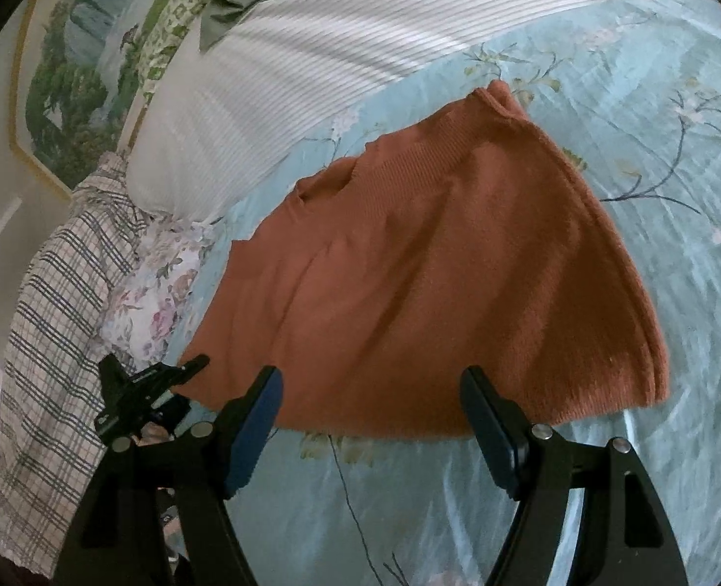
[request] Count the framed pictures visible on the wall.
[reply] There is one framed picture on the wall.
[request] Does the floral cloth @ column 157, row 291 lie beyond 30 cm of the camera?
[reply] yes
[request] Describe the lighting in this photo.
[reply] The lighting is soft and fairly dim, without harsh shadows.
[request] the depth at the white ribbed pillow @ column 299, row 81? Answer in centimeters.
[reply] 40.5 cm
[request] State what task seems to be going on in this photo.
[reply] A garment on a bed seems to be getting folded or straightened with grippers.
